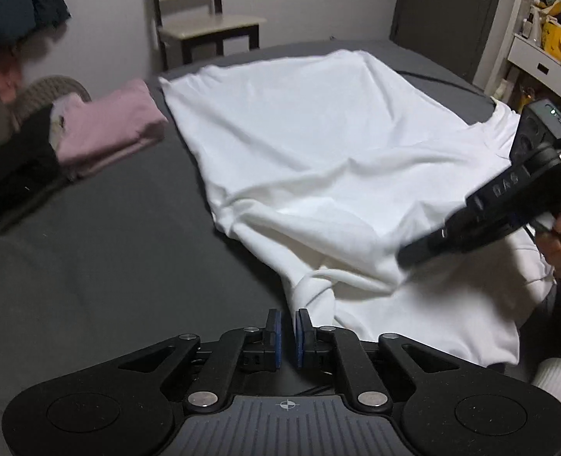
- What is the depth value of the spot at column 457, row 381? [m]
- The spot at column 457, row 381 appears at a camera distance of 0.057 meters.
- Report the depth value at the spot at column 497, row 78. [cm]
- The distance between the lens and the spot at column 497, row 78 is 129.9 centimeters.
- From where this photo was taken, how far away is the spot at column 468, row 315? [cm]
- The distance between the lens and the spot at column 468, row 315 is 20.6 centimeters.
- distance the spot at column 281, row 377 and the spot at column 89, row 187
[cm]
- The actual distance between the spot at column 281, row 377 and the spot at column 89, row 187 is close to 29.2 centimeters.
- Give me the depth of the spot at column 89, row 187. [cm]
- The z-distance from the camera to the spot at column 89, row 187 is 28.6 centimeters.
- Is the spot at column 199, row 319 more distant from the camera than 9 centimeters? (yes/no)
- Yes.
